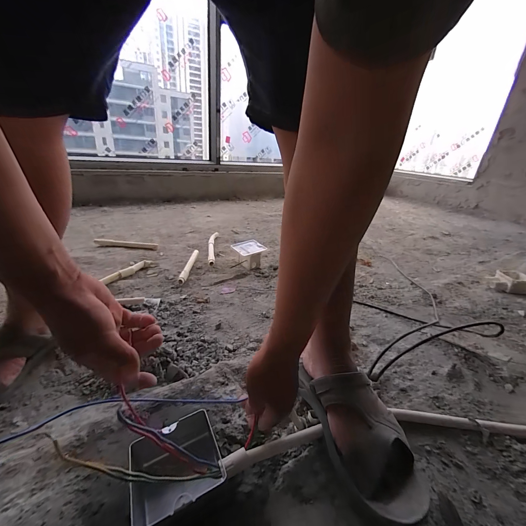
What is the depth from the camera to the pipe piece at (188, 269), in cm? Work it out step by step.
Opposite edges: (198, 250), (179, 284)
True size across the line of sight ≈ 13.5 cm
Apparent size = √((198 - 179)² + (284 - 250)²) = 39 px
Focal length ≈ 260 px
Depth = focal length · true size / apparent size = 260 · 13.5 / 39 = 90.0 cm
